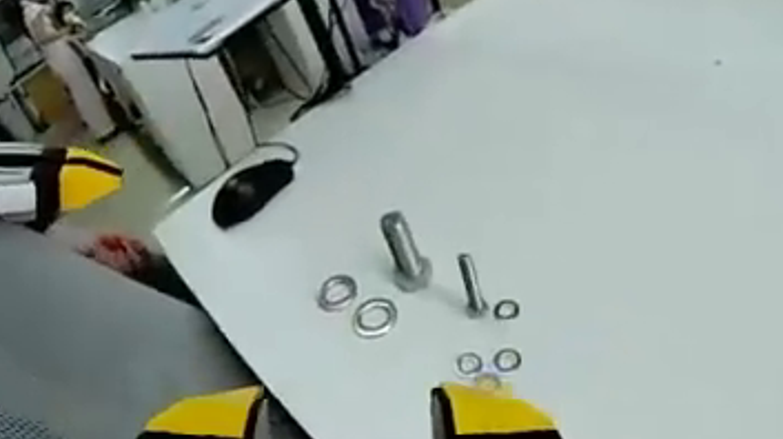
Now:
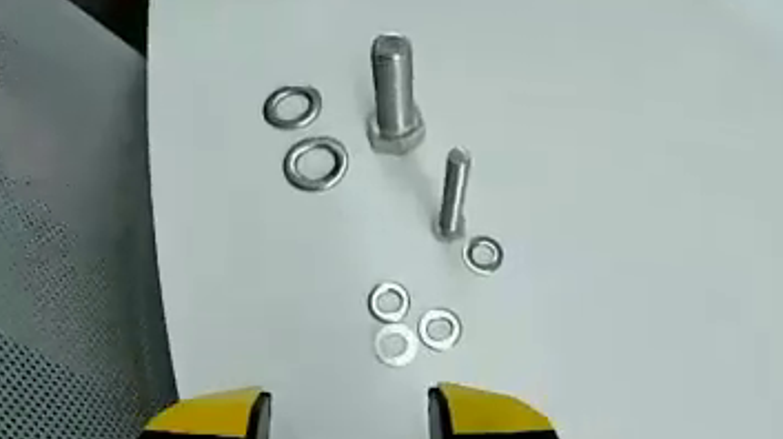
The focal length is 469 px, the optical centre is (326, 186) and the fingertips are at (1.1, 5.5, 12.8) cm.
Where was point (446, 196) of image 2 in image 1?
[468, 289]
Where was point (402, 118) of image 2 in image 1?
[415, 263]
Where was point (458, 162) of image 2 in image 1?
[465, 260]
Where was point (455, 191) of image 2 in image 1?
[472, 282]
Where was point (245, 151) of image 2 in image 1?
[321, 332]
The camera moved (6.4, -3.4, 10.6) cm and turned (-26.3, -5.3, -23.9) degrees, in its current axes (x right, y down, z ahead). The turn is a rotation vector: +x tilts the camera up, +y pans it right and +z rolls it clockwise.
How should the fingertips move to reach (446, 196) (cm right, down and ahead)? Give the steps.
Match in image 1: (468, 289)
Lens distortion: too large to triangulate
Depth by eye ≈ 19.3 cm
Right of the camera ≈ 5.1 cm
Down from the camera ≈ 0.4 cm
From the fingertips = (right, down, depth) - fingertips = (5.1, 0.4, 19.3) - (1.1, 5.5, 12.8) = (4.0, -5.1, 6.5) cm
If I closed now, would that point be between the fingertips? no
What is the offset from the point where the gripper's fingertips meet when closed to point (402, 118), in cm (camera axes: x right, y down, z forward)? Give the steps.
Match in image 1: (415, 263)
Lens distortion: small
With the camera's turn undone = (415, 263) rotated by (26.3, 5.3, 23.9) degrees = (467, 90)
Shift in x = 467 - 402 = 65 px
Pixels from centre = 467 - 326 = 141 px
Depth = (focal length * move right - pixels from centre * move ahead) / shift = (469 * 6.4 - 141 * 10.6) / 65 = (3001.6 - 1494.6) / 65 = 1507 / 65 = 23.2 cm
Right of the camera = (x - centre x) * depth / focal length = (402 - 326) * 23.2 / 469 = 3.8 cm
Down from the camera = (y - centre y) * depth / focal length = (118 - 186) * 23.2 / 469 = -3.4 cm
From the fingertips = (right, down, depth) - fingertips = (3.8, -3.4, 23.2) - (1.1, 5.5, 12.8) = (2.7, -8.9, 10.4) cm
If I closed now, would that point be between the fingertips? no
